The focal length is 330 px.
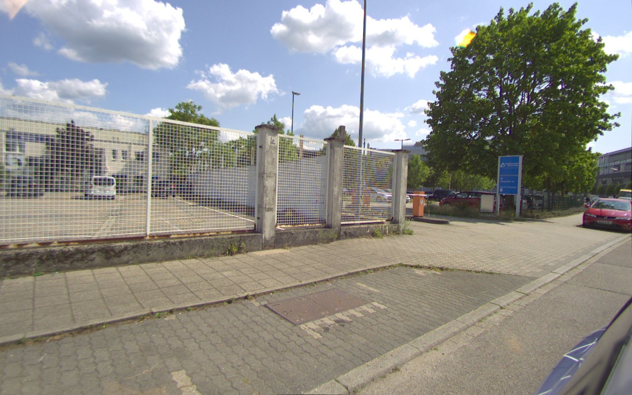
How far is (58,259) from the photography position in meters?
4.41

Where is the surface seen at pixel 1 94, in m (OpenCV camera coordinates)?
(-3.96, -1.22, 4.17)

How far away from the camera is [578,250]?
28.8 feet

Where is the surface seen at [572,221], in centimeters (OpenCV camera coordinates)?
(1372, 140, 1716)

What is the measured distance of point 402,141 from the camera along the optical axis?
43.3 metres

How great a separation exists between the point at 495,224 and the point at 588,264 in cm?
612

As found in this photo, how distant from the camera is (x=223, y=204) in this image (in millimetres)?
6003

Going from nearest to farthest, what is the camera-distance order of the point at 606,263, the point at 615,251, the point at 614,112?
the point at 606,263
the point at 615,251
the point at 614,112

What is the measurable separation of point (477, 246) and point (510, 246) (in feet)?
3.75

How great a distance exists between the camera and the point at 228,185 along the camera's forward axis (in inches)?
240

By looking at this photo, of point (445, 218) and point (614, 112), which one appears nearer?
point (445, 218)

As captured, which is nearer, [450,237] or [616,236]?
[450,237]

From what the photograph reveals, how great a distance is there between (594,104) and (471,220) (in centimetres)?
1025

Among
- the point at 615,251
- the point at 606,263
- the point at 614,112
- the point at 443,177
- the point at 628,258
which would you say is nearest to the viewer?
the point at 606,263

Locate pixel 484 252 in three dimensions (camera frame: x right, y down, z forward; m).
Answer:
(3.99, 1.32, 7.57)

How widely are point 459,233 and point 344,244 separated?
4727 millimetres

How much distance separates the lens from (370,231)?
8.65 m

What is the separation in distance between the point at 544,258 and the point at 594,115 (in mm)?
15136

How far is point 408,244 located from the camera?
7.96 m

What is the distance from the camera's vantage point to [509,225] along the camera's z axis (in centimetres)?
1300

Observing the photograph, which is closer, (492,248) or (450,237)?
(492,248)

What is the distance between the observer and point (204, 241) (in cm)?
574

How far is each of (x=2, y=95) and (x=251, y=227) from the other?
4038 millimetres
